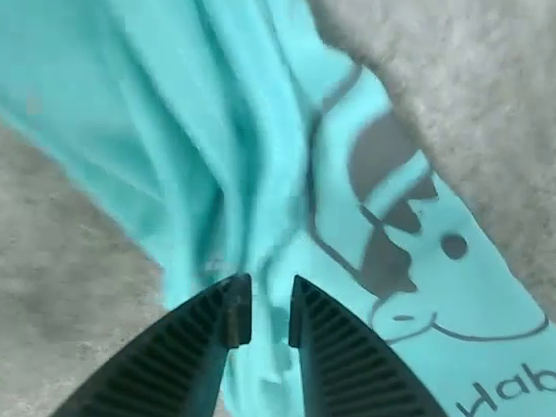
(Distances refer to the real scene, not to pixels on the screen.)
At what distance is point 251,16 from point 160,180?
0.209ft

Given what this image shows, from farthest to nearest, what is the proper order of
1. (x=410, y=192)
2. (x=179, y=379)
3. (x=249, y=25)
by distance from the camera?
(x=410, y=192) > (x=249, y=25) > (x=179, y=379)

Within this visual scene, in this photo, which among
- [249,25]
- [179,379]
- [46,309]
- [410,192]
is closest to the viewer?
[179,379]

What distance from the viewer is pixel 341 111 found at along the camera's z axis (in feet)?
0.524

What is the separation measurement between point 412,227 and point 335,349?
87 millimetres

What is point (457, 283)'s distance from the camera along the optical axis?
0.587 feet

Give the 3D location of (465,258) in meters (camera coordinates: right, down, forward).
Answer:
(0.072, 0.019, 0.177)

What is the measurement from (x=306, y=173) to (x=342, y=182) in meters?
0.013

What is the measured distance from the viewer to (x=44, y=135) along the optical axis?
0.170 m

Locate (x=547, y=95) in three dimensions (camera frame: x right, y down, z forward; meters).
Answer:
(0.097, -0.041, 0.166)

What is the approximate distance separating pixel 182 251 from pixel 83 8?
0.286ft

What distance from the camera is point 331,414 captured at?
0.269 ft

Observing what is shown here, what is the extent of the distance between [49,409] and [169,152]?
5.58 inches

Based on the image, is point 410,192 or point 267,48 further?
point 410,192

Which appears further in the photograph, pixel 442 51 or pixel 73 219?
pixel 73 219

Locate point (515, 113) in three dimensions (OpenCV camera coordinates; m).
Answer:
(0.086, -0.035, 0.169)

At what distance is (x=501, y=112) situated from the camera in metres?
0.169

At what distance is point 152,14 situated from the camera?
0.480 ft

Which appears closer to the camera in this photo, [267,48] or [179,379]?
[179,379]

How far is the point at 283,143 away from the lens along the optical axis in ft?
0.523

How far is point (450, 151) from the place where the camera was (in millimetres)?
174

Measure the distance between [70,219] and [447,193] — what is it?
0.146m

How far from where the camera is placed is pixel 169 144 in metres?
0.163
